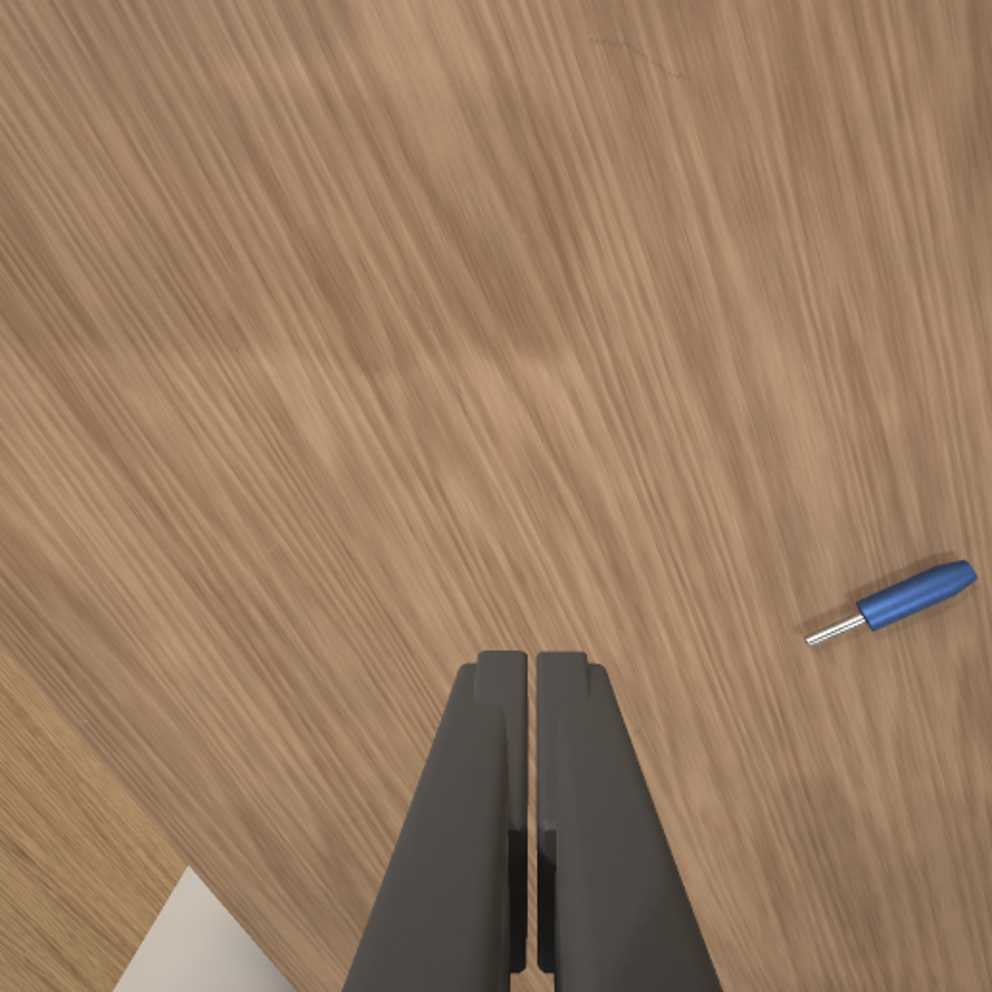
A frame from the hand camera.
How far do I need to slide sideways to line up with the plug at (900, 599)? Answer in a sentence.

The lateral move that lines the hand up with the plug at (900, 599) is 4.1 inches right.

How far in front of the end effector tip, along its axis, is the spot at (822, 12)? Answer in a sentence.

Ignoring sideways offset, the spot at (822, 12) is ahead of the fingertips along the approach axis by 4.3 inches.

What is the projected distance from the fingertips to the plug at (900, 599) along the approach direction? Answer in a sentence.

In the gripper's forward direction, the gap from the tips to the plug at (900, 599) measures 4.0 inches.

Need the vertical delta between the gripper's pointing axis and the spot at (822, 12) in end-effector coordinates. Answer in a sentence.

Aligning the fingers with the spot at (822, 12), as seen in the wrist camera, takes a vertical move of 3.8 inches up.

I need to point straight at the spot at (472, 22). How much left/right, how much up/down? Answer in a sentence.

The sideways and vertical offset from the gripper's axis to the spot at (472, 22) is 0.5 inches left and 3.8 inches up.

